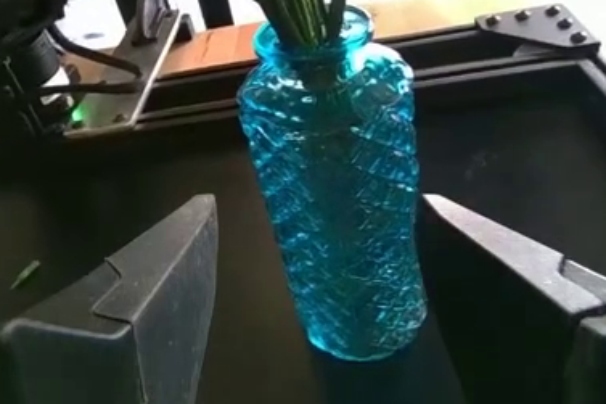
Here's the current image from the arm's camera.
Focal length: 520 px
Counting only the direction the gripper points, the blue vase @ (327,105) is ahead of the jaw tips by 0.045 meters.
Looking through the wrist camera, the vertical separation between the gripper's forward line and the blue vase @ (327,105) is 0.010 meters up.
